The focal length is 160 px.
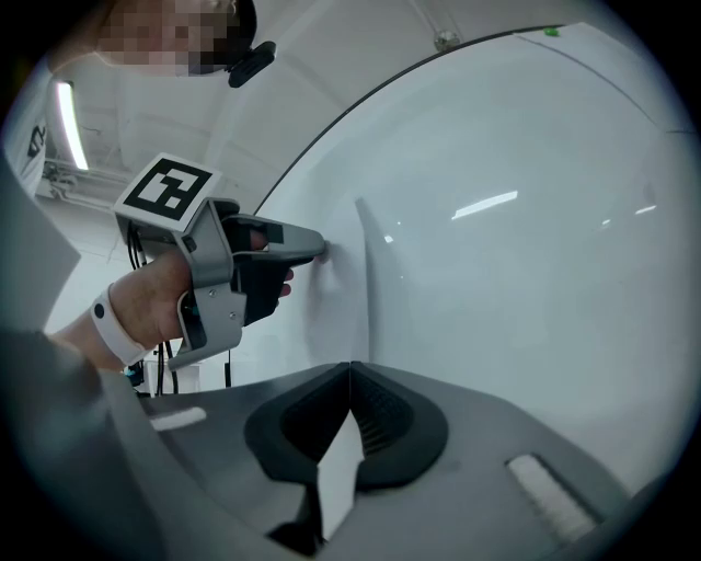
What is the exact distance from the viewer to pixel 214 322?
98 mm

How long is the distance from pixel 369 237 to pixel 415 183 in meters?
0.071

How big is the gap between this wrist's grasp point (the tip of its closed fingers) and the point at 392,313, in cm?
5.6

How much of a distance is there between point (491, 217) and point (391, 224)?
0.282 ft

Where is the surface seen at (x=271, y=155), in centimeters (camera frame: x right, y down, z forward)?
(-105.5, -162.2, 176.3)

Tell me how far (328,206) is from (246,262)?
0.147m

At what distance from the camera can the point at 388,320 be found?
5.40 inches

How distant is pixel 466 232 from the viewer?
0.107 meters

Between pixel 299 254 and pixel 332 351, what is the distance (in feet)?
0.359

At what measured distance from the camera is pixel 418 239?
132mm

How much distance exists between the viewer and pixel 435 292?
0.115 m

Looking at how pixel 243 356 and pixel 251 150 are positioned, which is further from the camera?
pixel 251 150

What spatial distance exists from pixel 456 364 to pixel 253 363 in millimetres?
401

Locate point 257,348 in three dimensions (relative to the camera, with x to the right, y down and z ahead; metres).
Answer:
(-0.203, 0.154, 0.316)

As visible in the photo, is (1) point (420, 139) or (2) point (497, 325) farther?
(1) point (420, 139)

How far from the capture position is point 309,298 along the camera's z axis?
21.8cm

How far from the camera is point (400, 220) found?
0.148 m

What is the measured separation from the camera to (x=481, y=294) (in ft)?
0.304

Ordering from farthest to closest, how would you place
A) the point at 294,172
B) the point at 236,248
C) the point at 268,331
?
1. the point at 294,172
2. the point at 268,331
3. the point at 236,248

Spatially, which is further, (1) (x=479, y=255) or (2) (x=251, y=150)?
(2) (x=251, y=150)

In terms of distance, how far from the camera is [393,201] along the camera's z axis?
157 millimetres

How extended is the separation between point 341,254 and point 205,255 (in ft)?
0.442

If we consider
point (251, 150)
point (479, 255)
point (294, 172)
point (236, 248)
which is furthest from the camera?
point (251, 150)

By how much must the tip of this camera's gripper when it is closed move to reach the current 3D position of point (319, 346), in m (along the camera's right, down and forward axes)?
(-0.031, 0.029, 0.081)

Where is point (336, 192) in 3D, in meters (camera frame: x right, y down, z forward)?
(-0.021, -0.125, 0.225)

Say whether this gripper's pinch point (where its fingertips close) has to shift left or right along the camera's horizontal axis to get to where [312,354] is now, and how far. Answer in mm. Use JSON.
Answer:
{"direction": "left", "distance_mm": 41}

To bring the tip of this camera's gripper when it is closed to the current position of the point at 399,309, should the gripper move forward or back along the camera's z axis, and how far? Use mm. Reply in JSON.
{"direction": "forward", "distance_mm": 26}
